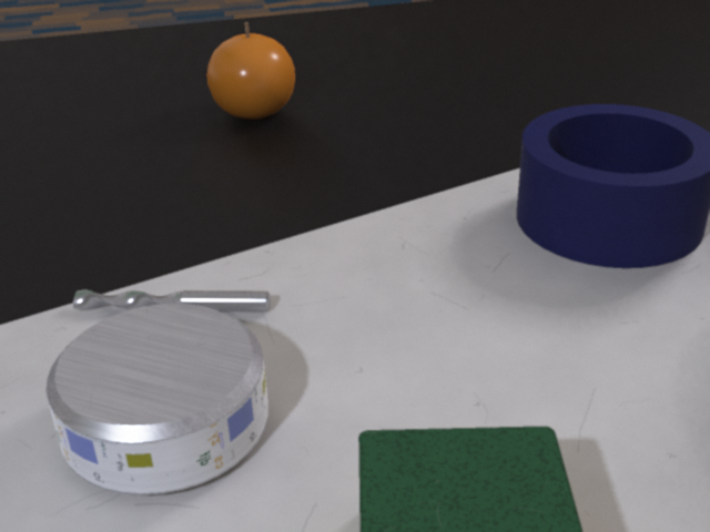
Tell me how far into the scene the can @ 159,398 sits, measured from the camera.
34.0 cm.
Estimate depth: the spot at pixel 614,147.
53.0 cm.
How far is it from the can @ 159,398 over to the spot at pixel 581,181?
23.6 cm.
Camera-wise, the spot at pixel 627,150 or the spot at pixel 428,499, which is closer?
The spot at pixel 428,499.
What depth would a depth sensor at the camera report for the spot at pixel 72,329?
43.7 cm.
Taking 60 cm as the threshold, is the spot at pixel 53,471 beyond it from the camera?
No.
